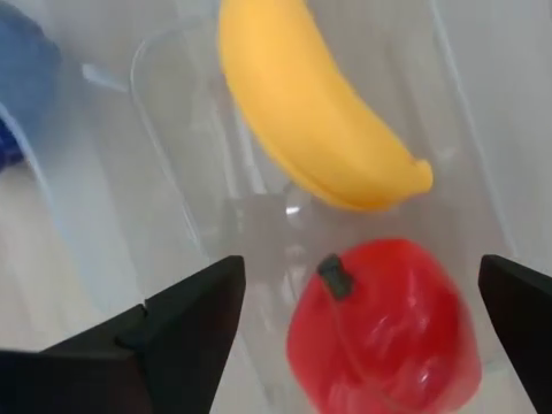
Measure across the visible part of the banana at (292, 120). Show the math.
Real size ≈ 3.1 cm
Endpoints: (261, 145), (346, 79)
Apparent size = √((346 − 261)² + (145 − 79)²) = 108 px
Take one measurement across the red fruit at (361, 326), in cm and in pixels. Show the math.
Real size ≈ 5.0 cm
Endpoints: (290, 326), (472, 326)
Apparent size = 472 − 290 = 182 px
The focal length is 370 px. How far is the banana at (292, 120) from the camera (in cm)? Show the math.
Depth = focal length × real size / apparent size = 370 × 3.1 / 108 = 10.6 cm
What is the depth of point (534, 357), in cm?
8.4
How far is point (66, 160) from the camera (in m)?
0.137
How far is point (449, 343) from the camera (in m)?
0.090
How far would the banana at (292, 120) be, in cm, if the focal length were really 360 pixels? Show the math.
Depth = focal length × real size / apparent size = 360 × 3.1 / 108 = 10.3 cm
